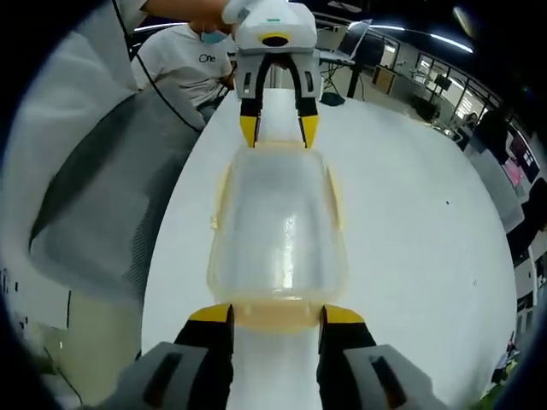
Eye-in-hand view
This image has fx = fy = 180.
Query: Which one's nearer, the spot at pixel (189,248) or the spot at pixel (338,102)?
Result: spot at pixel (189,248)
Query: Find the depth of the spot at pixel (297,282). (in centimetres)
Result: 16.7
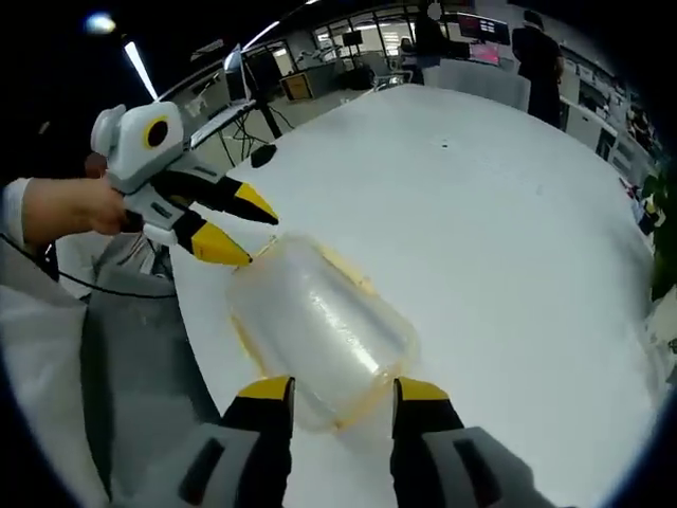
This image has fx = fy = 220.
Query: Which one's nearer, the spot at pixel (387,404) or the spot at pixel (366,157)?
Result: spot at pixel (387,404)
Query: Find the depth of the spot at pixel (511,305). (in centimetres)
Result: 19.2
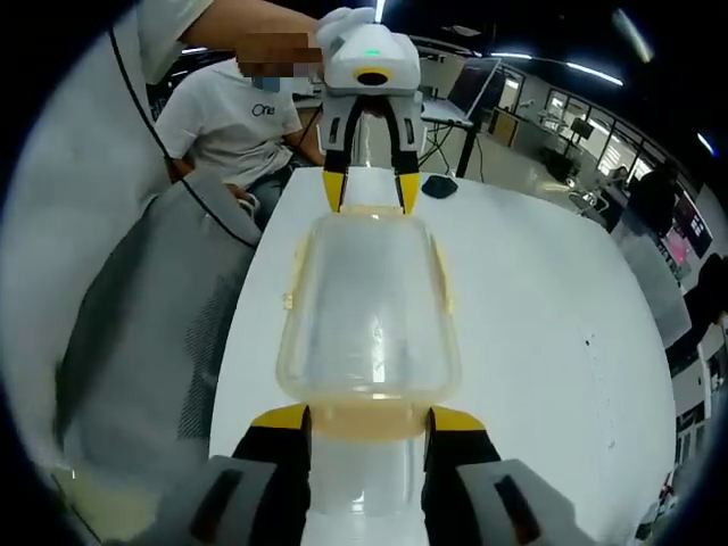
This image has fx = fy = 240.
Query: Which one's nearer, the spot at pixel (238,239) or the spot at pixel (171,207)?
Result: spot at pixel (171,207)
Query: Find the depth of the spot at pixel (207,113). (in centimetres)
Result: 47.8
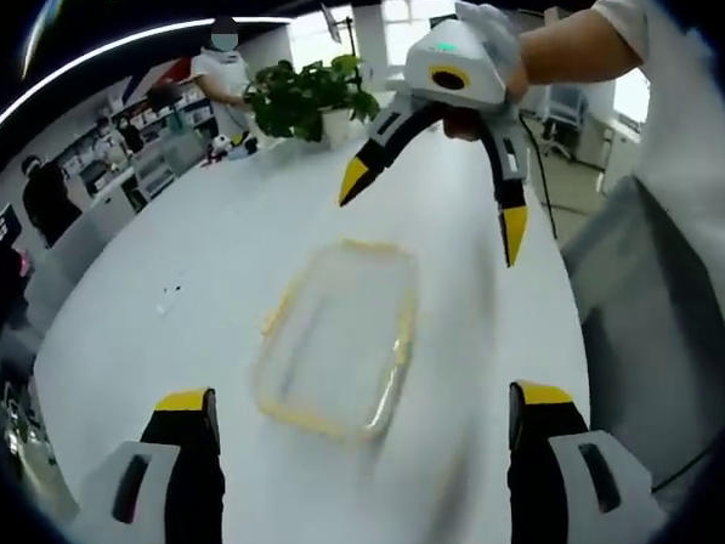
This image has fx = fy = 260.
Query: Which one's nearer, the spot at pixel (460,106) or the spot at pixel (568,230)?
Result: spot at pixel (460,106)
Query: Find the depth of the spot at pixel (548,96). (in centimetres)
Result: 191.2
